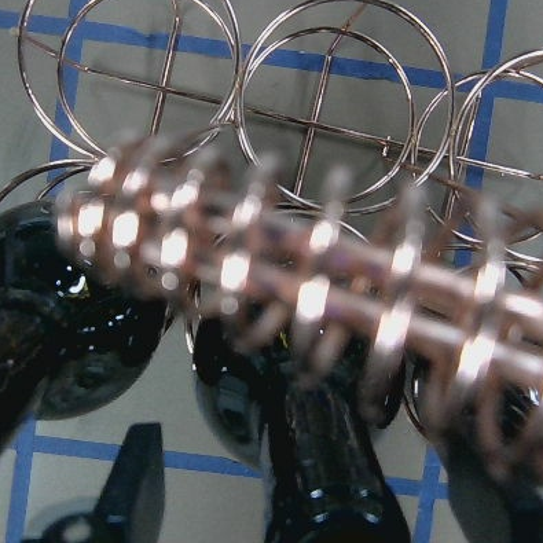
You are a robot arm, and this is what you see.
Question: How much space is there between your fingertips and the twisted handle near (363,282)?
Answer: Close to 6 cm.

